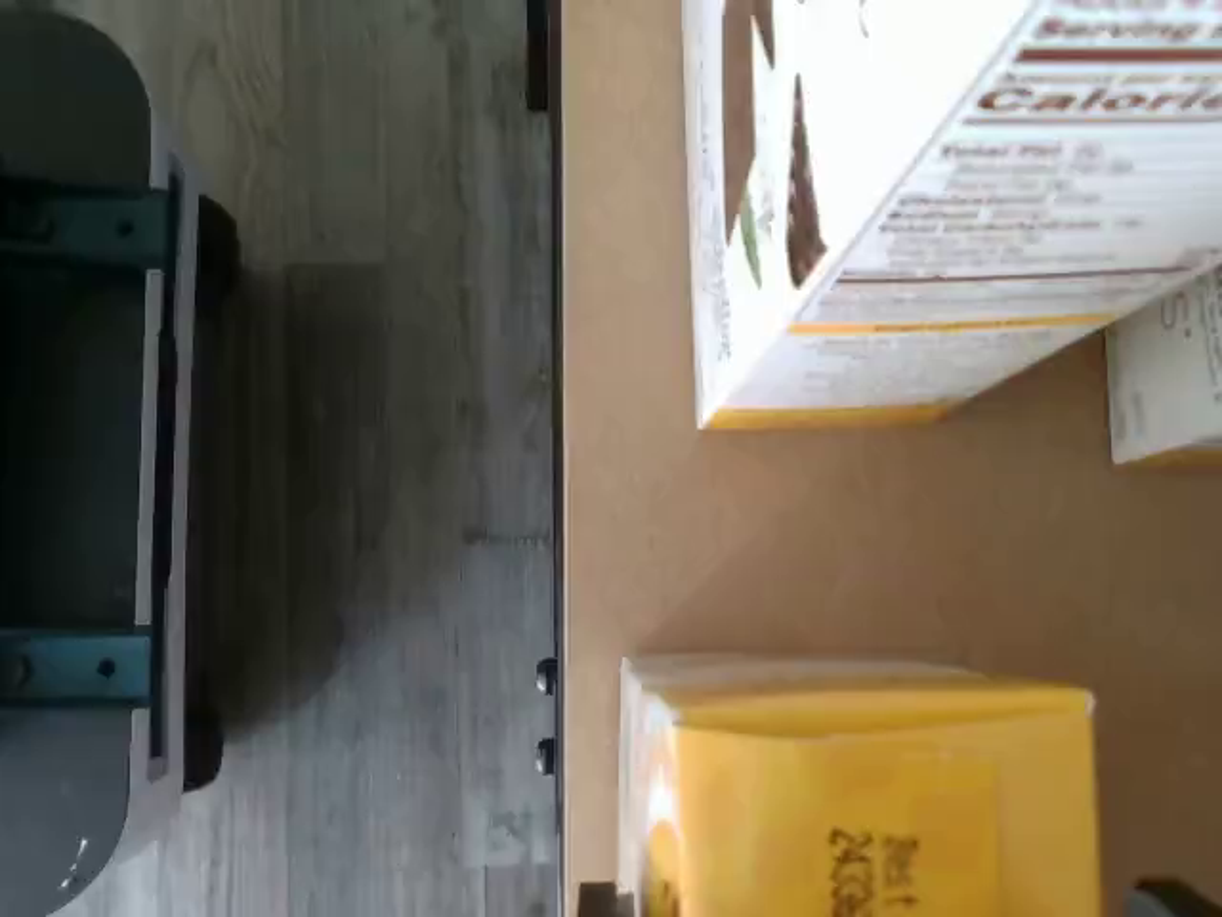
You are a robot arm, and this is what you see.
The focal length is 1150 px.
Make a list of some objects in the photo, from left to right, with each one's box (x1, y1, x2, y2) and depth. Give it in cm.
- gray wheeled cart: [0, 11, 237, 917], 62.3 cm
- white food box: [684, 0, 1222, 428], 11.5 cm
- white food box: [1106, 269, 1222, 464], 23.7 cm

